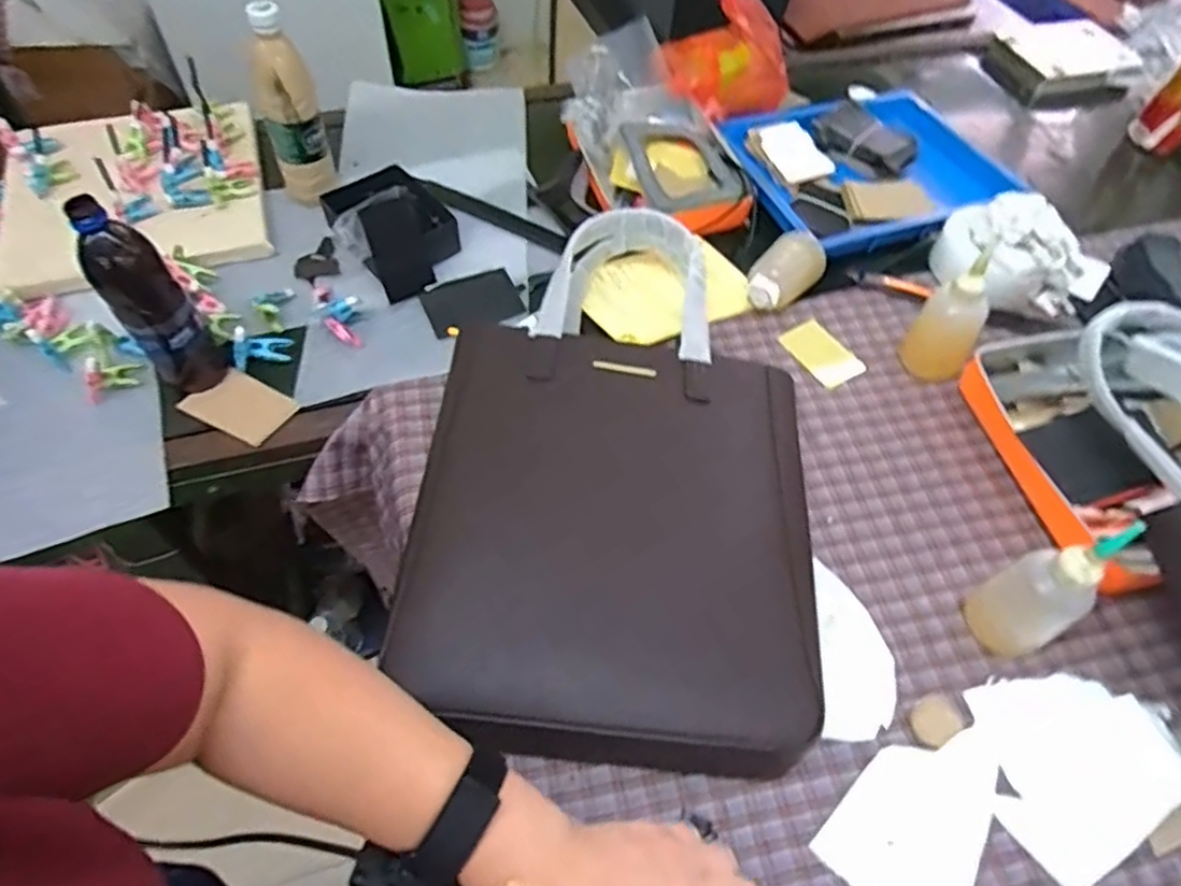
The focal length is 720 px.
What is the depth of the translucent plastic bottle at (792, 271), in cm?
83.9
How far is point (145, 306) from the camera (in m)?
0.66
